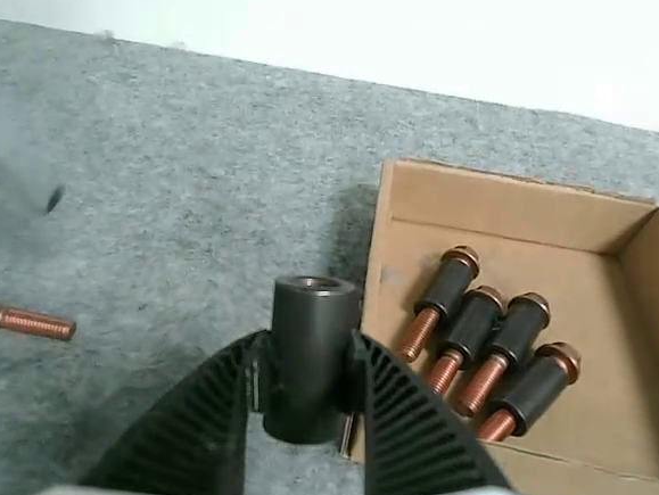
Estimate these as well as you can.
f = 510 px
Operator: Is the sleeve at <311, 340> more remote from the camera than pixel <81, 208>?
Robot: No.
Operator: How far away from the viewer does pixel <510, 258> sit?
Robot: Approximately 29.6 cm.
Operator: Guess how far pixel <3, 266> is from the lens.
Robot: Approximately 25.6 cm.
